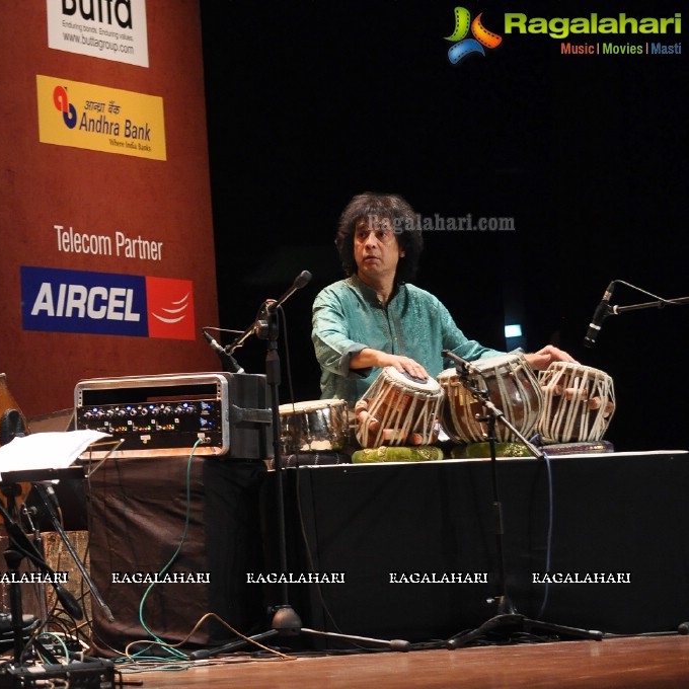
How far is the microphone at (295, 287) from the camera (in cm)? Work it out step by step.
Opposite edges: (227, 354), (310, 271)
Actual span across the view ~ 42.0 cm
Span in the image = sqrt((310 - 227)**2 + (354 - 271)**2) = 117 px
Focal length ~ 2170 px
Depth = focal length * actual span / span in the image = 2170 * 42.0 / 117 = 779.0 cm
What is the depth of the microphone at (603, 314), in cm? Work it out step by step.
Opposite edges: (618, 281), (587, 347)
Actual span across the view ~ 30.1 cm
Span in the image = sqrt((618 - 587)**2 + (347 - 281)**2) = 73 px
Depth = focal length * actual span / span in the image = 2170 * 30.1 / 73 = 894.8 cm
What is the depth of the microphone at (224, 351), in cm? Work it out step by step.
Opposite edges: (208, 330), (237, 373)
Actual span across the view ~ 19.8 cm
Span in the image = sqrt((237 - 208)**2 + (373 - 330)**2) = 52 px
Depth = focal length * actual span / span in the image = 2170 * 19.8 / 52 = 826.3 cm
